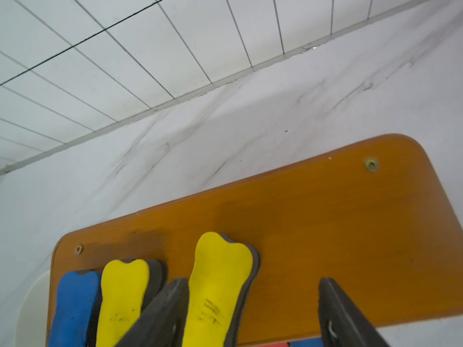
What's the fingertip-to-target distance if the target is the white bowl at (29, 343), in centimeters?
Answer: 38.8 cm
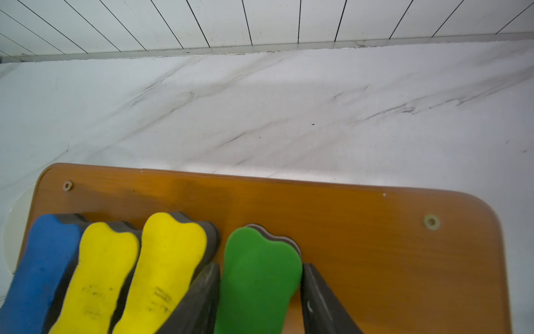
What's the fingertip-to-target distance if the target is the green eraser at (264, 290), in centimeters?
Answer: 1.8 cm
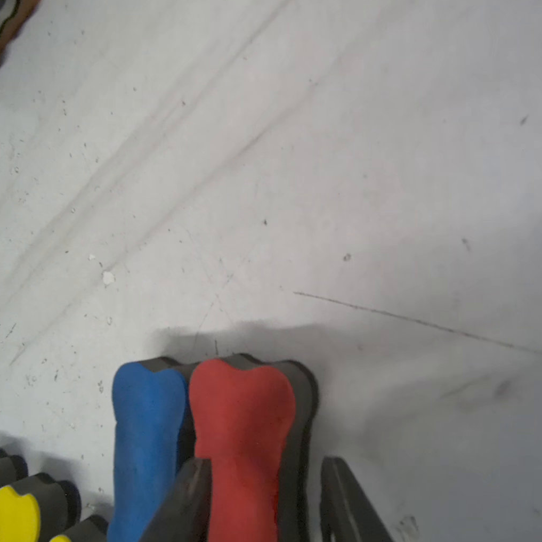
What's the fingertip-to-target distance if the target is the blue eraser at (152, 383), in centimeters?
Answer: 4.3 cm
